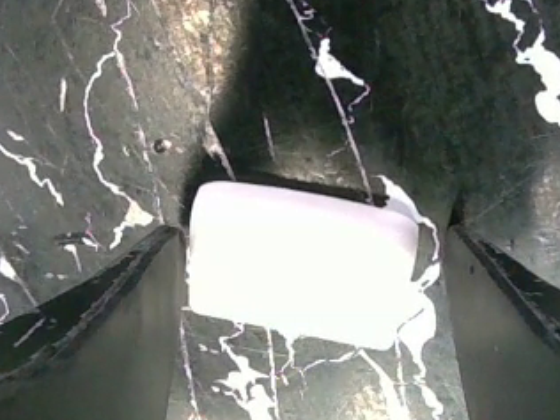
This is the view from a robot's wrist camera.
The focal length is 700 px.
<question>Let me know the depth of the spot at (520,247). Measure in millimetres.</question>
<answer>About 149 millimetres.</answer>
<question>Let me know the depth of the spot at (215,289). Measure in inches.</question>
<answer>6 inches, roughly.</answer>
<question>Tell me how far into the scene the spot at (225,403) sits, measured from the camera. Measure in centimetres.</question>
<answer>About 19 centimetres.</answer>
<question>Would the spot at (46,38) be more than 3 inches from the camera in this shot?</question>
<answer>Yes</answer>
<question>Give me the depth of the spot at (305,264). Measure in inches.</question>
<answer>Depth: 6 inches.</answer>
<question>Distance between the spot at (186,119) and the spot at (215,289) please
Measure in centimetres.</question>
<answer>Just about 4 centimetres.</answer>
